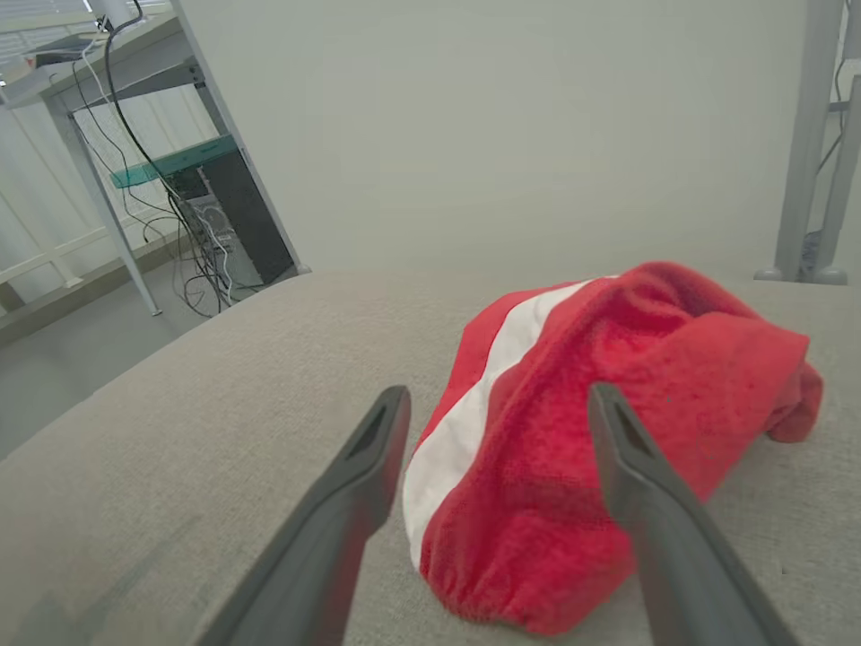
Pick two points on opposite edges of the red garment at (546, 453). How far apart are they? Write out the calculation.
True size ≈ 15.9 cm
Opposite edges: (414, 562), (736, 298)
Apparent size = √((736 - 414)² + (562 - 298)²) = 416 px
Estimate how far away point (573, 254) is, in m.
0.718
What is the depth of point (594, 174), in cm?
63.1
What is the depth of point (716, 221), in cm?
59.8
